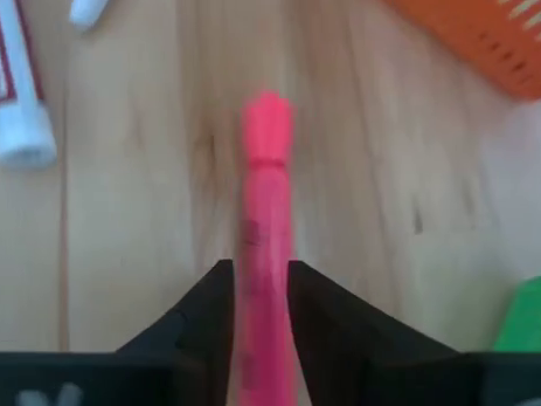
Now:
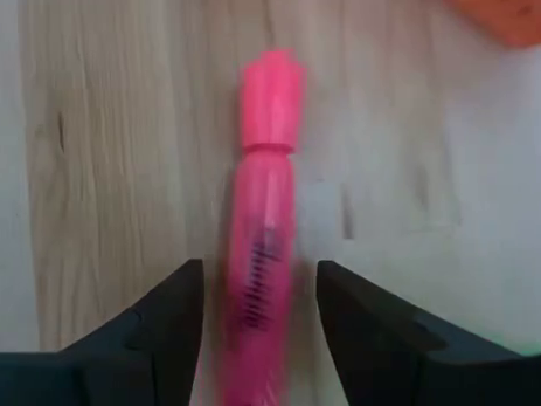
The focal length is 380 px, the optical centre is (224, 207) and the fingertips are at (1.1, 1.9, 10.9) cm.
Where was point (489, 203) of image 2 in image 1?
[514, 210]
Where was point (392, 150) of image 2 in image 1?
[445, 169]
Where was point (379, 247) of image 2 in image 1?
[440, 238]
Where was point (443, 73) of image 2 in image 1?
[474, 117]
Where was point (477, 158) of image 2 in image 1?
[503, 178]
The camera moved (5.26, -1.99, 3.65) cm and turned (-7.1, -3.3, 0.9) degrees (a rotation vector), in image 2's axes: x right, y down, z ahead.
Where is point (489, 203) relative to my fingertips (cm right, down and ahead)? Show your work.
In image 1: (514, 210)
Lens distortion: small
With the camera's turn undone = (514, 210) rotated by (7.1, 3.3, -0.9) degrees = (552, 157)
Parallax in x = 552 - 489 = 63 px
Pixels from centre = 552 - 224 = 328 px
Depth = (focal length * move right - pixels from centre * move ahead) / parallax = (380 * 5.26 - 328 * 3.65) / 63 = (1998.8 - 1197.2) / 63 = 801.6 / 63 = 12.7 cm
Right of the camera = (x - centre x) * depth / focal length = (489 - 224) * 12.7 / 380 = 8.9 cm
Down from the camera = (y - centre y) * depth / focal length = (203 - 207) * 12.7 / 380 = -0.1 cm
Offset = (right, down, depth) - fingertips = (8.9, -0.1, 12.7) - (1.1, 1.9, 10.9) = (7.8, -2.0, 1.8) cm
Would the fingertips close on that exact spot? no
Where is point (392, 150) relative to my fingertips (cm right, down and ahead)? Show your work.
In image 1: (445, 169)
Lens distortion: small
With the camera's turn undone = (445, 169) rotated by (7.1, 3.3, -0.9) degrees = (480, 114)
Parallax in x = 480 - 392 = 88 px
Pixels from centre = 480 - 224 = 256 px
Depth = (focal length * move right - pixels from centre * move ahead) / parallax = (380 * 5.26 - 256 * 3.65) / 88 = (1998.8 - 934.4) / 88 = 1064.4 / 88 = 12.1 cm
Right of the camera = (x - centre x) * depth / focal length = (392 - 224) * 12.1 / 380 = 5.3 cm
Down from the camera = (y - centre y) * depth / focal length = (150 - 207) * 12.1 / 380 = -1.8 cm
Offset = (right, down, depth) - fingertips = (5.3, -1.8, 12.1) - (1.1, 1.9, 10.9) = (4.2, -3.7, 1.2) cm
Would the fingertips close on that exact spot? no
